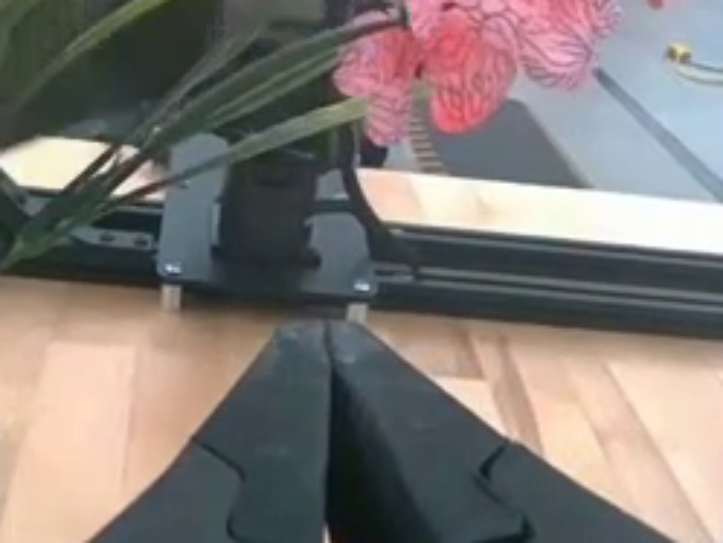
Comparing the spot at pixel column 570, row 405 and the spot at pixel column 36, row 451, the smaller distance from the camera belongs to the spot at pixel column 36, row 451.
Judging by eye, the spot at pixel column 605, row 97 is 343 cm from the camera.
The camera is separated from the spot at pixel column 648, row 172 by 291 cm.
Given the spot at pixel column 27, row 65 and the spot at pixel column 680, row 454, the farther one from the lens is the spot at pixel column 680, row 454.
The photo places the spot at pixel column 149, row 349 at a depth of 49 cm.
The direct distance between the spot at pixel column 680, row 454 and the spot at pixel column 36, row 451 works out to 32 cm.
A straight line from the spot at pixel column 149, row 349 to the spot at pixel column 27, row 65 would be 31 cm long.
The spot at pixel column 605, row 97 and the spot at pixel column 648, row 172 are 61 cm apart.
